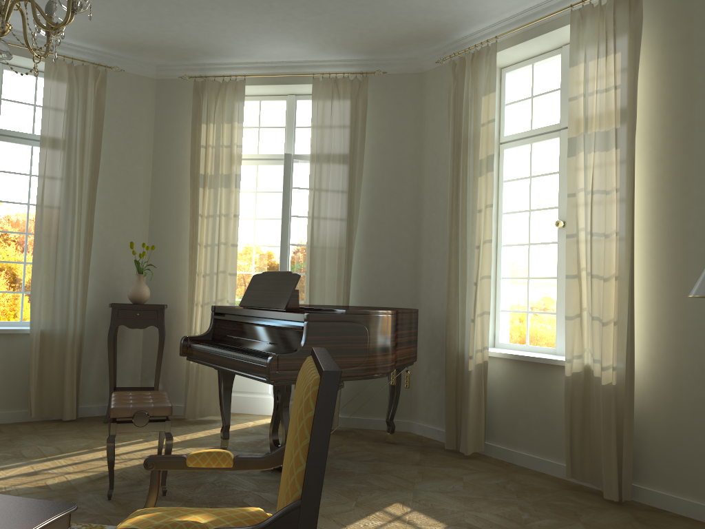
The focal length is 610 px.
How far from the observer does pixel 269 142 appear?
6.56m

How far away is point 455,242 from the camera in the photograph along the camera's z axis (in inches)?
207

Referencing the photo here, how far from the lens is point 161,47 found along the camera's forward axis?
588 cm

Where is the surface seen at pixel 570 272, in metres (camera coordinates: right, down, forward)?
(1.54, 0.06, 4.32)

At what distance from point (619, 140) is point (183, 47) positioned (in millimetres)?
4062

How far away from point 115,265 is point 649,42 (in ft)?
16.7

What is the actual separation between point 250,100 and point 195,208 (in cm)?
137

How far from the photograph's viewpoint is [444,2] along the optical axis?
4794mm

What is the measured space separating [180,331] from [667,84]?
15.8 feet

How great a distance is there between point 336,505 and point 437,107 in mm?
3733

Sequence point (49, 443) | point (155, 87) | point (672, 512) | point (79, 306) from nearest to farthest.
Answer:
point (672, 512), point (49, 443), point (79, 306), point (155, 87)

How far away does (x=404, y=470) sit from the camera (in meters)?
4.51

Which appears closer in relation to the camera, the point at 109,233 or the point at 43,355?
the point at 43,355

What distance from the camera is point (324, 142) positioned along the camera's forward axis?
5946 millimetres

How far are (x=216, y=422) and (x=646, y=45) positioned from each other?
4828 millimetres

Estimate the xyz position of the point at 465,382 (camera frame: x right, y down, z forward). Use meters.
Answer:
(0.92, 0.96, 4.94)

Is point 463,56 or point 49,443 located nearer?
point 49,443

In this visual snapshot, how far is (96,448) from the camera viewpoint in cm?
483

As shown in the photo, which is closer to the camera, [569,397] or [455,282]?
[569,397]

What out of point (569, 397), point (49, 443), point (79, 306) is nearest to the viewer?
point (569, 397)

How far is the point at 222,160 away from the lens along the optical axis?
6129 millimetres

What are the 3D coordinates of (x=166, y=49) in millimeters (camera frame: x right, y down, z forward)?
(-1809, -2090, 5931)

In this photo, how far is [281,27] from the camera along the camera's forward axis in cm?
535
